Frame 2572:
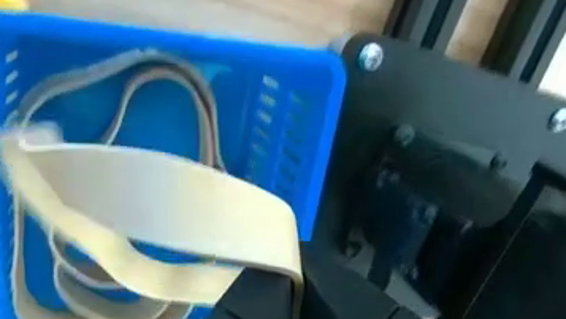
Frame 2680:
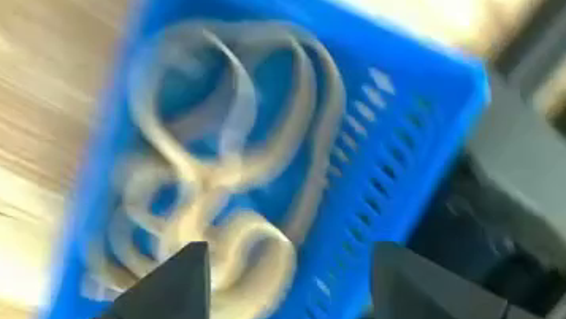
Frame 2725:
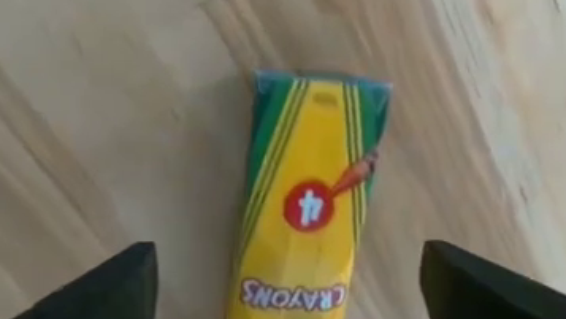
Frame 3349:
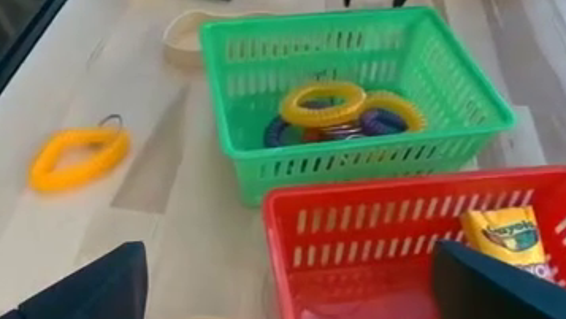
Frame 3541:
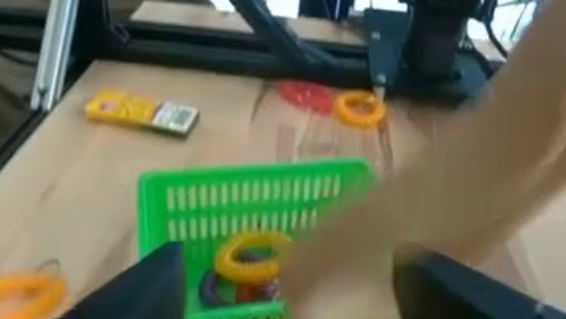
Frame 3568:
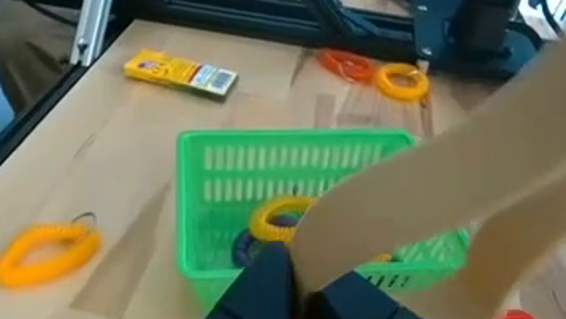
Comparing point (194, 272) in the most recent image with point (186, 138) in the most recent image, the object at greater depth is point (186, 138) in the most recent image.
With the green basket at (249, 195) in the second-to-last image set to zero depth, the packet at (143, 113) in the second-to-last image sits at 0.113 m.
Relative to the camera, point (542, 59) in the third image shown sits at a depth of 0.170 m.
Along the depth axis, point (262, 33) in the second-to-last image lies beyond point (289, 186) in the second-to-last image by 0.182 m.
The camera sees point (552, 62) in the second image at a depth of 0.233 m.
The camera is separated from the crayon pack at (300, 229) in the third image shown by 0.143 m.
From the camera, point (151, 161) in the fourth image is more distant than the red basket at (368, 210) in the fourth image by 0.065 m.
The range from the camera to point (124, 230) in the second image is 0.207 m.
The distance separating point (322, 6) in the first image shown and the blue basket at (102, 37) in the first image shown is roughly 0.106 m.
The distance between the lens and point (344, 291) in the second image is 0.209 m.
